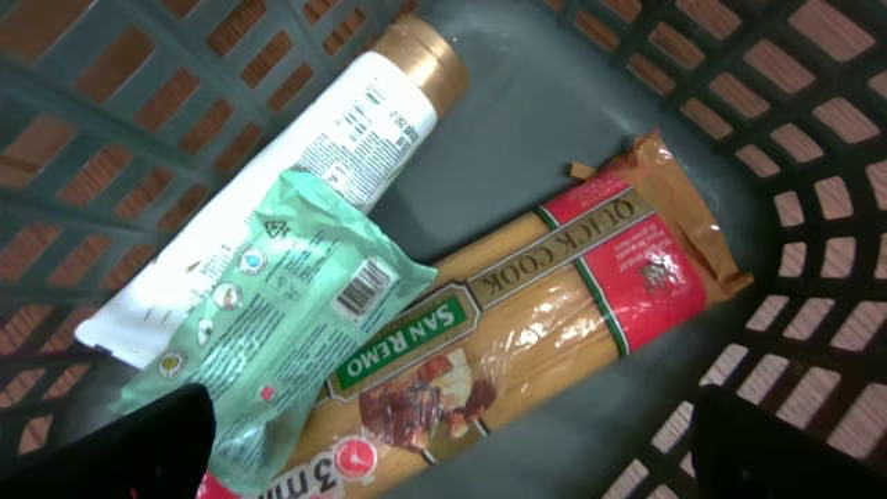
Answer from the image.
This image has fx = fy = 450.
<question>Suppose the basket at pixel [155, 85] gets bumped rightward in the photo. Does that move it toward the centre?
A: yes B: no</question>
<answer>A</answer>
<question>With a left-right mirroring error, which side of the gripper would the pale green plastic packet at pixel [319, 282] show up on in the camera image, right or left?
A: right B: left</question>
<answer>A</answer>
